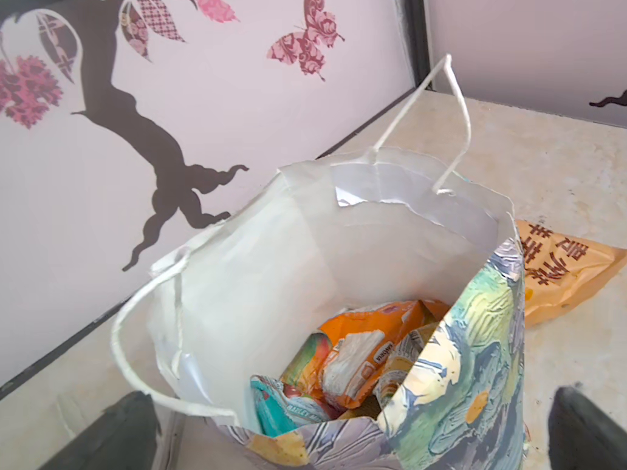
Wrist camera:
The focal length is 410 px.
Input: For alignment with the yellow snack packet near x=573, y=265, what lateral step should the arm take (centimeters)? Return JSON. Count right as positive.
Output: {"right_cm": 25.0}
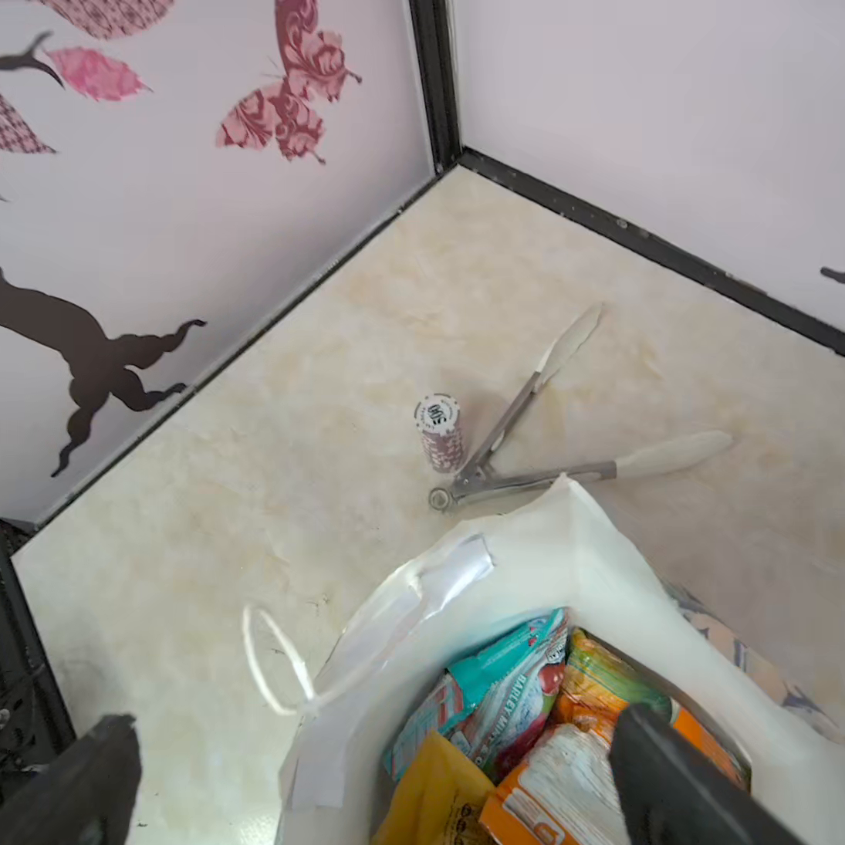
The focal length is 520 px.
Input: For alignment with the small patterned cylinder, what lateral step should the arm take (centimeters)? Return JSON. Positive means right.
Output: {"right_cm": 6.0}
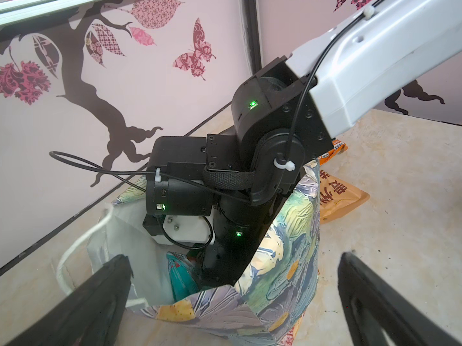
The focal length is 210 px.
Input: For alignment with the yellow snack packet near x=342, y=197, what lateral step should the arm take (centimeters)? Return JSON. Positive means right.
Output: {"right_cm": 21.6}
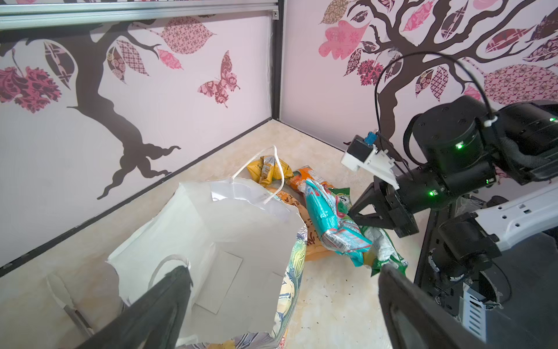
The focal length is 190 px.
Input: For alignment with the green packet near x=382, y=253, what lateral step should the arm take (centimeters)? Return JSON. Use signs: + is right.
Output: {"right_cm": 16.2}
